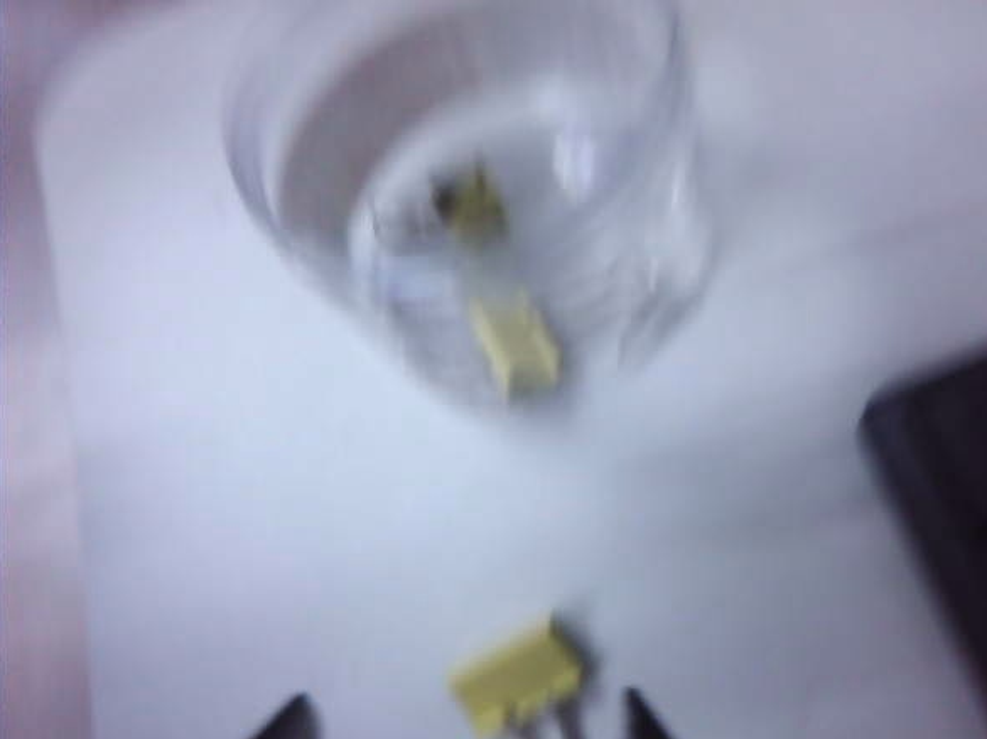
the keyboard at (972, 439) side relative to gripper (left/right)	right
